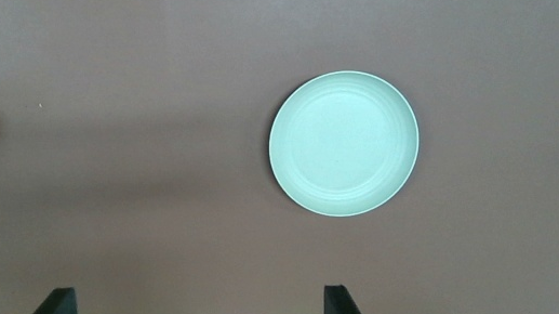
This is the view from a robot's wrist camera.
lens-to-plate at (345, 131) distance ... 644 millimeters
width of the plate at (345, 131) ... 224 millimeters
